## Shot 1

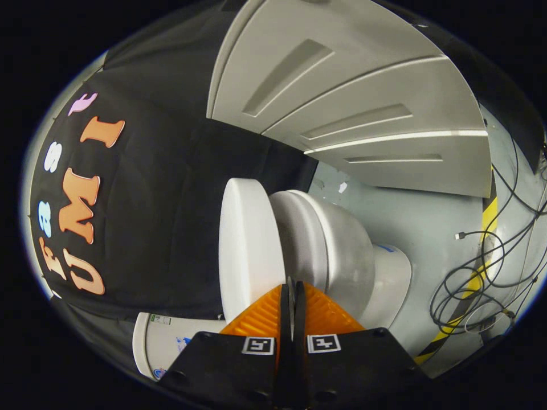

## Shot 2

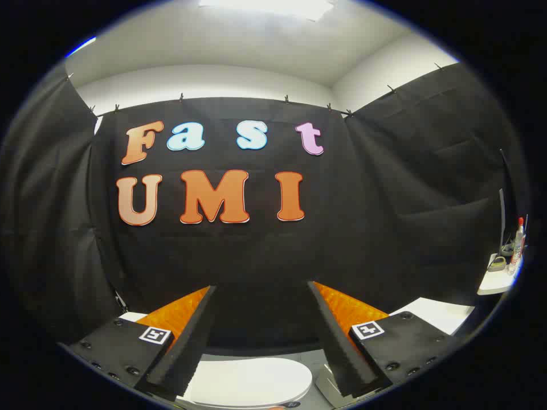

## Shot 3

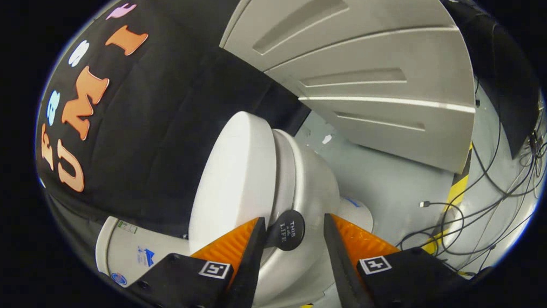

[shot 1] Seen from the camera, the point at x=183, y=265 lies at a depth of 0.91 meters.
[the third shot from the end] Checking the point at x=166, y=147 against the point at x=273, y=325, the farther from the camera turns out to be the point at x=166, y=147.
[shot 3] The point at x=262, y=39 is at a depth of 0.22 meters.
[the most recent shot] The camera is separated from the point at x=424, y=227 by 0.28 meters.
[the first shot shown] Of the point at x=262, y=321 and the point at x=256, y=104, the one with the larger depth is the point at x=256, y=104.
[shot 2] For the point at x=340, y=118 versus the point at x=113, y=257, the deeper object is the point at x=340, y=118.
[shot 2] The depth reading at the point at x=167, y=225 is 0.90 meters.
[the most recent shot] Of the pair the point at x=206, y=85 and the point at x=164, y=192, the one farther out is the point at x=164, y=192.
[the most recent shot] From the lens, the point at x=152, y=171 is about 0.81 meters away.
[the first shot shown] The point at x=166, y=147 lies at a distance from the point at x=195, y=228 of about 0.48 meters.
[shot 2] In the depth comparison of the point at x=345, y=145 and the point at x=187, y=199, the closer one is the point at x=187, y=199.
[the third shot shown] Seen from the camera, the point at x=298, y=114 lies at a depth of 1.06 meters.
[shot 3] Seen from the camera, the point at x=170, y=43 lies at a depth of 0.58 meters.
